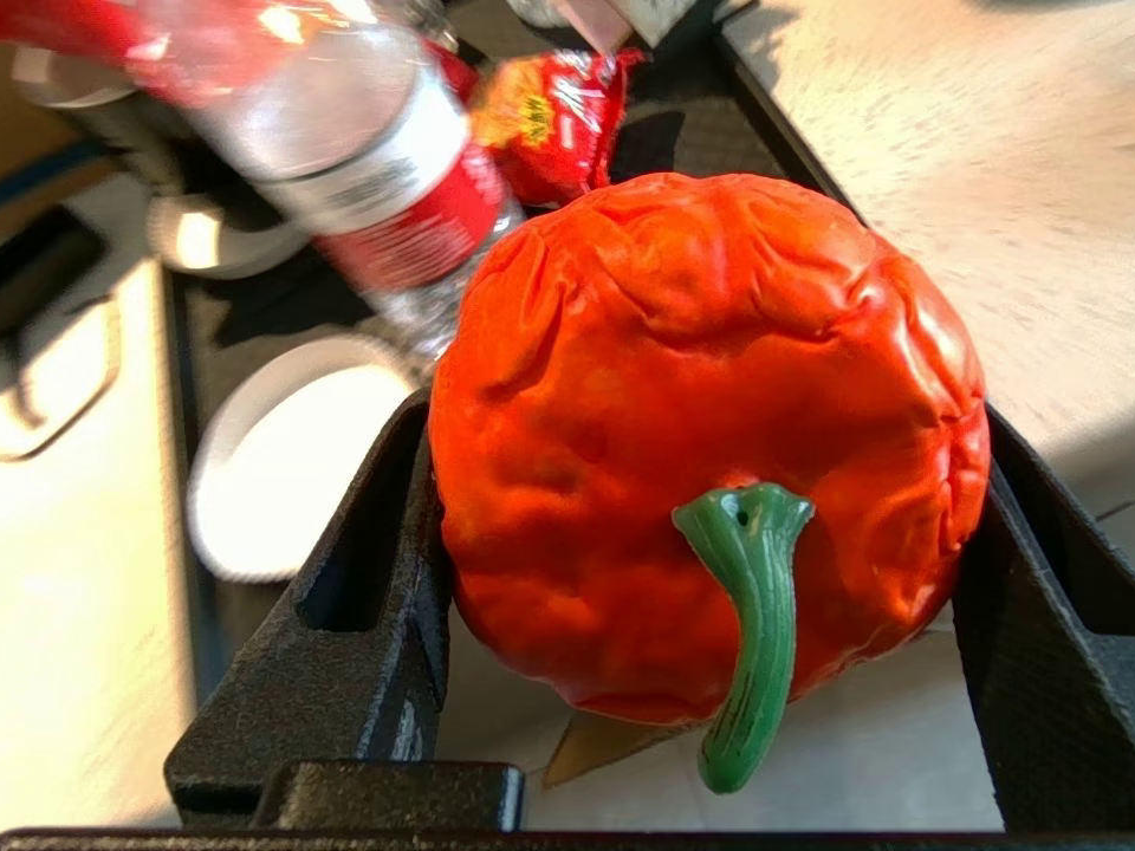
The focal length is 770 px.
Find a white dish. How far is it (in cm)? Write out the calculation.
Location: (274, 462)
Edge pixels: (206, 566), (359, 336)
Size in the image = √((359 − 206)² + (566 − 336)²) = 276 px
Actual size ≈ 12.0 cm
Depth = focal length × actual size ÷ size in the image = 770 × 12.0 ÷ 276 = 33.5 cm
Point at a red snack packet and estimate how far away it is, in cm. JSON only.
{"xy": [547, 119], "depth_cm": 33.9}
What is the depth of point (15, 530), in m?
0.372
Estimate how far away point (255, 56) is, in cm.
19.8
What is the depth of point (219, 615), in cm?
32.1
